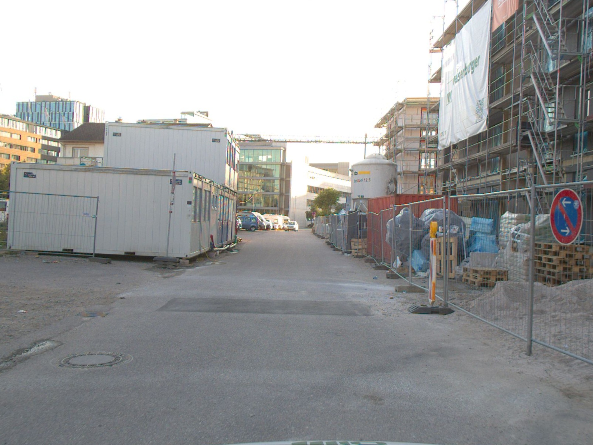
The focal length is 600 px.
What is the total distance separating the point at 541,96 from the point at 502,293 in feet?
44.2

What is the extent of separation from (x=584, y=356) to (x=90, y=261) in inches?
631

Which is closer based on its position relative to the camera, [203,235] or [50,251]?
[50,251]

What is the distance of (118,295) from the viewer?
12188 millimetres

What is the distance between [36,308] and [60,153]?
7311cm

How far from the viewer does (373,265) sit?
2259 cm

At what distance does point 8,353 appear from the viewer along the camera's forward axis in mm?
6702

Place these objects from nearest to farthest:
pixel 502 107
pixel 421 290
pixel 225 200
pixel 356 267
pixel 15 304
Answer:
pixel 15 304 → pixel 421 290 → pixel 356 267 → pixel 502 107 → pixel 225 200

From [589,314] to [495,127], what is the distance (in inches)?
865

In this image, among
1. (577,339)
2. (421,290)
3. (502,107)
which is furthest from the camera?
(502,107)

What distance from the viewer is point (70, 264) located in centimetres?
1816

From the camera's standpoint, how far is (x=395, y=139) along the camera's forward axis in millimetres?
54473

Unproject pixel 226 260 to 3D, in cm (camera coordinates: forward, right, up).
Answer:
(2430, -283, -146)

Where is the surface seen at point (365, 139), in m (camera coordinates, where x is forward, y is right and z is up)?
(38.59, 4.44, 5.12)

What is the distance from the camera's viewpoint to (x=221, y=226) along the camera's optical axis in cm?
2880

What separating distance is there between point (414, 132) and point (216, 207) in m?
32.8

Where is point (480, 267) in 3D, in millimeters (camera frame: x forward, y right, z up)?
(16817, 5185, -1202)

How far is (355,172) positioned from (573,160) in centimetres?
1338

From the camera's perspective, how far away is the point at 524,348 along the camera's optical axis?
7559 millimetres

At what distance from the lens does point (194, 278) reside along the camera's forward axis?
16426 millimetres

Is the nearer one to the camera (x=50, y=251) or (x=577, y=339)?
(x=577, y=339)

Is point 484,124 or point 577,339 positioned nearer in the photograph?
point 577,339

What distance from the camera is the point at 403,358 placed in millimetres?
6878
